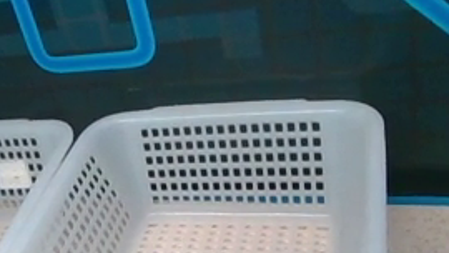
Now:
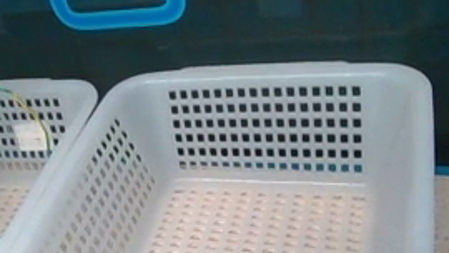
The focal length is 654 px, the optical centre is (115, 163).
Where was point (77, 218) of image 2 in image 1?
[55, 252]
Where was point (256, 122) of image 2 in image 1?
[224, 157]
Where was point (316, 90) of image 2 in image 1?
[279, 126]
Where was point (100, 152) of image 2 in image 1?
[76, 188]
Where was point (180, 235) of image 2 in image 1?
out of view
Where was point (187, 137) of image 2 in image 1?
[159, 173]
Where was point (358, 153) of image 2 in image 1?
[320, 185]
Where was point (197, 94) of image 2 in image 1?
[167, 131]
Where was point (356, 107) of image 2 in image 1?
[316, 142]
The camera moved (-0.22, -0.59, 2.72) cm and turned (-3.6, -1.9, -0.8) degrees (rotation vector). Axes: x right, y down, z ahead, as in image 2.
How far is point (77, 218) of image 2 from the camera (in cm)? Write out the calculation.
In image 1: (55, 252)
Lens distortion: small
With the camera's turn undone = (55, 252) rotated by (3.6, 1.9, 0.8) degrees = (76, 210)
Parallax in y = 210 - 218 = -8 px, too small to triangulate
Depth ~ 50.6 cm
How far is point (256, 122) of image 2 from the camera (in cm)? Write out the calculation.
In image 1: (224, 157)
Lens distortion: small
With the camera's turn undone = (224, 157) rotated by (3.6, 1.9, 0.8) degrees = (247, 117)
Parallax in x = 247 - 256 = -9 px, too small to triangulate
Depth ~ 56.2 cm
